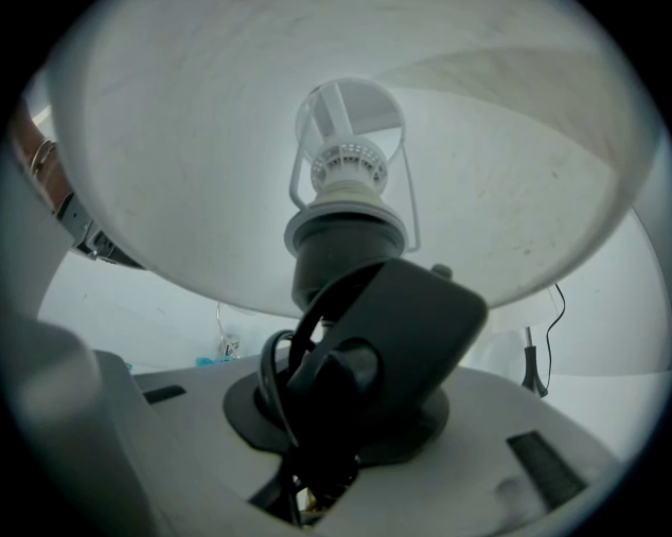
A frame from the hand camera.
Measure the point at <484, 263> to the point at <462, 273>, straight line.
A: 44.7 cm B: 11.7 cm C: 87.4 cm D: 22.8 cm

B: 11.7 cm

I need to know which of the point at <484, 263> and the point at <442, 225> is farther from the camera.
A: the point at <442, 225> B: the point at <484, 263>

A: the point at <442, 225>

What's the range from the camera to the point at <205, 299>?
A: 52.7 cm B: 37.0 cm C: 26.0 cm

A: 52.7 cm

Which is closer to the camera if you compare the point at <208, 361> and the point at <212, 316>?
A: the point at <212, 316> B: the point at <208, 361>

B: the point at <208, 361>

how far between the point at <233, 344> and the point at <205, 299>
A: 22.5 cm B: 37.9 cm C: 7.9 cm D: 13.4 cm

A: 22.5 cm

